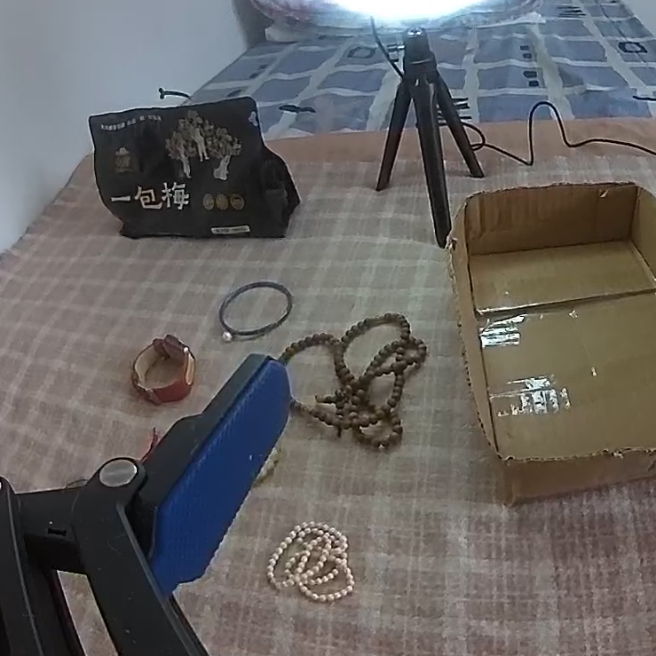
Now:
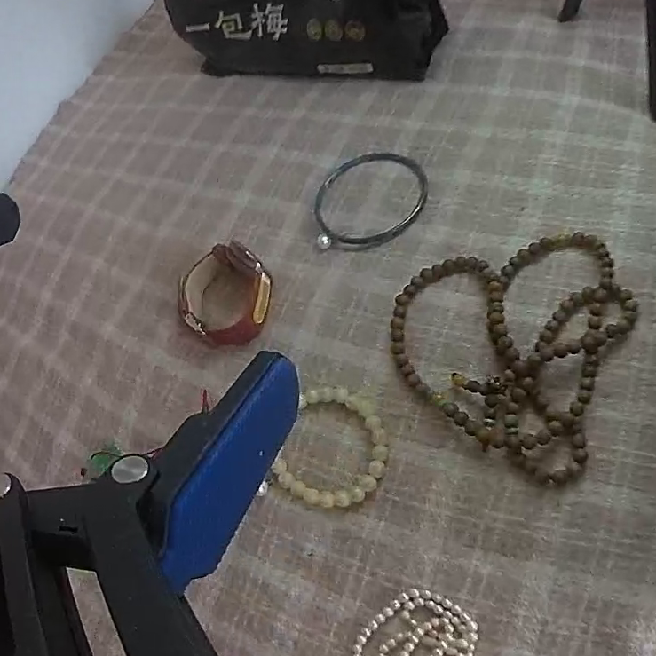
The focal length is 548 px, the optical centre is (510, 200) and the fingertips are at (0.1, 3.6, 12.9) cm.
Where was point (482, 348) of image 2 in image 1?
[332, 381]
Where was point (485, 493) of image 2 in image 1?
[341, 459]
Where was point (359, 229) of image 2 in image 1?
[249, 326]
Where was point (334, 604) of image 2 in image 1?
[251, 544]
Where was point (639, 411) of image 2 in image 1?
[432, 403]
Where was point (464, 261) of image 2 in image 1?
[318, 337]
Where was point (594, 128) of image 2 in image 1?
[398, 255]
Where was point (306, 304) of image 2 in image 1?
[219, 372]
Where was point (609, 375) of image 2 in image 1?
[412, 386]
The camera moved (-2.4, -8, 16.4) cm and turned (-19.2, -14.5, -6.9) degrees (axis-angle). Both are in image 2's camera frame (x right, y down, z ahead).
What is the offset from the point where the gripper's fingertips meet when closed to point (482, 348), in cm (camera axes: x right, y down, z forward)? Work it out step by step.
Same point in image 1: (332, 381)
Lens distortion: too large to triangulate
Estimated depth ≈ 25.1 cm
Right of the camera = (x - centre x) × depth / focal length = (482 - 510) × 25.1 / 548 = -1.3 cm
Down from the camera = (y - centre y) × depth / focal length = (348 - 200) × 25.1 / 548 = 6.8 cm
From the fingertips = (right, down, depth) - fingertips = (-1.3, 6.8, 25.1) - (0.1, 3.6, 12.9) = (-1.4, 3.2, 12.2) cm
Between the fingers? no
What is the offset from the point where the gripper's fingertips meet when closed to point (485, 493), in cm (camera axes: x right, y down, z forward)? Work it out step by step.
Same point in image 1: (341, 459)
Lens distortion: noticeable, but triangulation still works here
Without the rotation = (341, 459) rotated by (19.2, 14.5, 6.9) degrees = (478, 241)
Disparity in y = 241 - 493 = -252 px
Pixels from centre = 241 - 200 = 41 px
Depth = (focal length × move down - pixels from centre × move ahead) / disparity = (548 × (-8) - 41 × 16.4) / (-252) = (-4384 - 672.4) / (-252) = -5056.4 / (-252) = 20.1 cm
Right of the camera ≈ -1.0 cm
Down from the camera ≈ 12.0 cm
From the fingertips = (right, down, depth) - fingertips = (-1.0, 12.0, 20.1) - (0.1, 3.6, 12.9) = (-1.1, 8.4, 7.2) cm
Between the fingers? no
